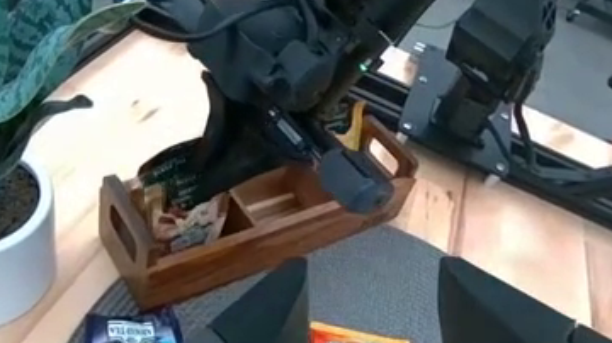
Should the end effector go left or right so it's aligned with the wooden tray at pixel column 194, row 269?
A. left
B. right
A. left
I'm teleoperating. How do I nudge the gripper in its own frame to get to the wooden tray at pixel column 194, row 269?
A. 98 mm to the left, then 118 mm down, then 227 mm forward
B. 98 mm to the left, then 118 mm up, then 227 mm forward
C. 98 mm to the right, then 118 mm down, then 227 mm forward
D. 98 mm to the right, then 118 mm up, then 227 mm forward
A. 98 mm to the left, then 118 mm down, then 227 mm forward
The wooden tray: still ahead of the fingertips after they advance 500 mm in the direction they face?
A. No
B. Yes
A. No
